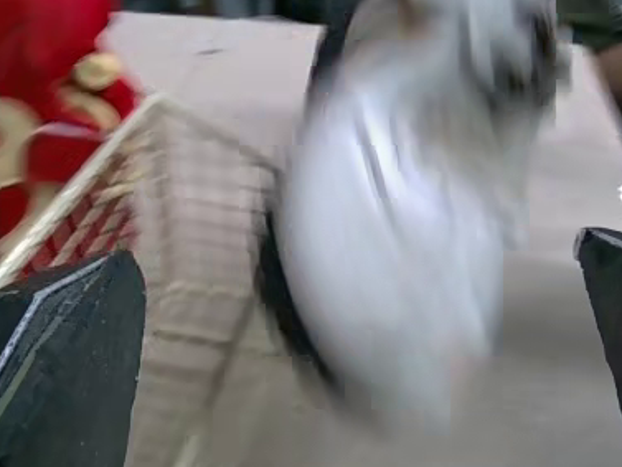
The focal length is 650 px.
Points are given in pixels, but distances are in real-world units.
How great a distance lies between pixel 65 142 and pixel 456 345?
0.518 ft

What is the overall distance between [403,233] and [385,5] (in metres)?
0.081

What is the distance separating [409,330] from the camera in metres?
0.141

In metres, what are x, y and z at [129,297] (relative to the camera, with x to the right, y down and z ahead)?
(-0.025, 0.009, 0.091)

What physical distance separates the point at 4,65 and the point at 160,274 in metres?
0.161

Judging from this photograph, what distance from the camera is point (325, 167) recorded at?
0.480 feet

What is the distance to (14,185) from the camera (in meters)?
0.232

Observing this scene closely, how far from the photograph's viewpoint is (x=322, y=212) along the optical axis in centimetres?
14.2

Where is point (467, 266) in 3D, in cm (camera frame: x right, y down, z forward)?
(3.6, 0.7, 15.2)

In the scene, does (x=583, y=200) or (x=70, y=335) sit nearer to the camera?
(x=70, y=335)

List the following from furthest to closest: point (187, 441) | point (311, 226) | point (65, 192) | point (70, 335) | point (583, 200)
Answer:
point (583, 200)
point (187, 441)
point (65, 192)
point (311, 226)
point (70, 335)

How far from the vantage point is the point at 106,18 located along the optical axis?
227 millimetres

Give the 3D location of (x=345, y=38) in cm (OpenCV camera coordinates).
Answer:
(1.1, -6.0, 19.7)

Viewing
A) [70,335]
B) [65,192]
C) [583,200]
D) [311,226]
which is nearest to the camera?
[70,335]

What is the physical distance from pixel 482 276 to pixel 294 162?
0.169 ft

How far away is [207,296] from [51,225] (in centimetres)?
17.0

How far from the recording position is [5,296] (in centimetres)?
7.2

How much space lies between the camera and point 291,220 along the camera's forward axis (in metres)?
0.141

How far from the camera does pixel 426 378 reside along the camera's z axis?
14.3 cm

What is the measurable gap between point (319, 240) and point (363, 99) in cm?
4.0

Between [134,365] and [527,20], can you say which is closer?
[134,365]

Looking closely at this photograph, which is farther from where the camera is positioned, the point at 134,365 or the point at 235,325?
the point at 235,325

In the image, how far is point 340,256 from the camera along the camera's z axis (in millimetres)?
139
